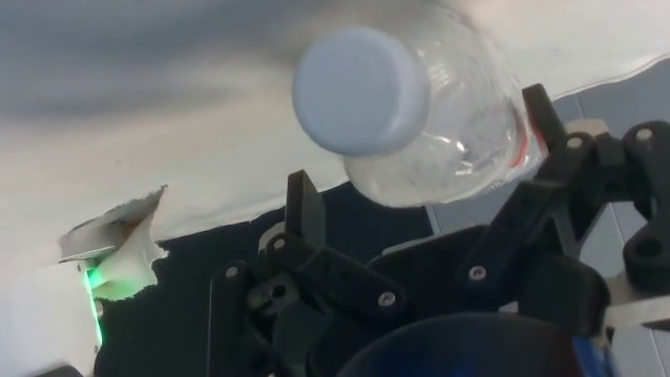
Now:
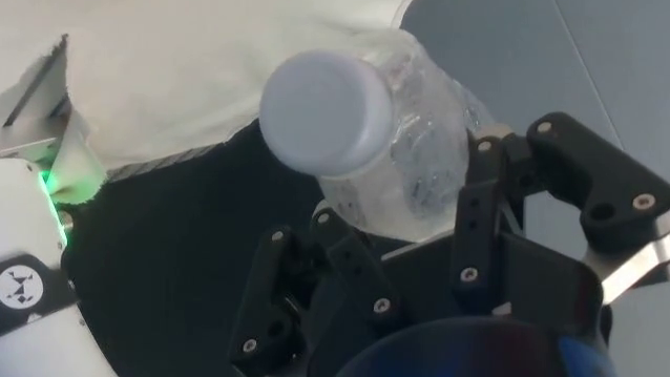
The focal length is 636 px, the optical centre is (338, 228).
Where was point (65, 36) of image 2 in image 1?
[164, 186]
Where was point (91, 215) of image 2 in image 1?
hidden
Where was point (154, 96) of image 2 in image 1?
[213, 204]
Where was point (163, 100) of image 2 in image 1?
[218, 205]
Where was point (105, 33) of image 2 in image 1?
[201, 180]
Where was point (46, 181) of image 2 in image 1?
[90, 276]
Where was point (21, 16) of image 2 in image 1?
[136, 181]
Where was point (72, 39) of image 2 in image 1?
[170, 186]
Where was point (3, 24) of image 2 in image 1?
[116, 187]
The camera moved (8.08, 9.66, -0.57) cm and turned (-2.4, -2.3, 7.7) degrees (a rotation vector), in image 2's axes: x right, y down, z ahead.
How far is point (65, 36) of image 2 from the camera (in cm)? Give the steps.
Same point in image 1: (164, 186)
Lens distortion: small
With the camera's turn undone = (164, 186) rotated by (2.4, 2.3, -7.7) degrees = (185, 182)
Shift in y = 182 − 36 = 146 px
Pixels from centre = 182 − 228 = -46 px
Depth = (focal length × move down − pixels from centre × move ahead) ÷ shift = (636 × 9.66 − (-46) × (-0.57)) ÷ 146 = (6143.76 − 26.22) ÷ 146 = 6117.54 ÷ 146 = 41.9 cm
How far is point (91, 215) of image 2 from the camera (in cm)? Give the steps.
Same point in image 1: hidden, so can't triangulate
Estimated depth ≈ 96.5 cm
